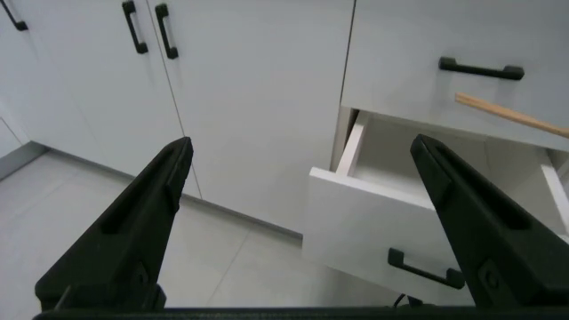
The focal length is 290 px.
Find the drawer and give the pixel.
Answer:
(373,204)

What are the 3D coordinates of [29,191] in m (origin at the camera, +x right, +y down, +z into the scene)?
(-0.913, 0.096, 1.028)

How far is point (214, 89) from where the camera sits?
1.979 ft

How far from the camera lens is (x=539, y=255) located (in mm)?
71

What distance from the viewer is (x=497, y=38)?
380 mm

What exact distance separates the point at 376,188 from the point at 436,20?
24.5cm

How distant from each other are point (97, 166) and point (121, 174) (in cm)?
11.4

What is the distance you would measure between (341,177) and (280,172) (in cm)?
30.1

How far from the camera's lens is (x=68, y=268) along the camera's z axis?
0.223 feet

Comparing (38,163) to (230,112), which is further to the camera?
(38,163)

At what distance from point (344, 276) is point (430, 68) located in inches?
23.48

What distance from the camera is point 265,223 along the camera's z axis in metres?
0.917

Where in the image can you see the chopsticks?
(510, 116)

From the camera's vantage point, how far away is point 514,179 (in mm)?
540

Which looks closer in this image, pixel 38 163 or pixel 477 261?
pixel 477 261

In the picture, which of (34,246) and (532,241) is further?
(34,246)

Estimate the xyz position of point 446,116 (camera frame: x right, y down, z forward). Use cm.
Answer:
(26.3, -7.9, 46.5)

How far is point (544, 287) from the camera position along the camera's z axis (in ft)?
0.211

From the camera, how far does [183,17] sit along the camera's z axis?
526 millimetres
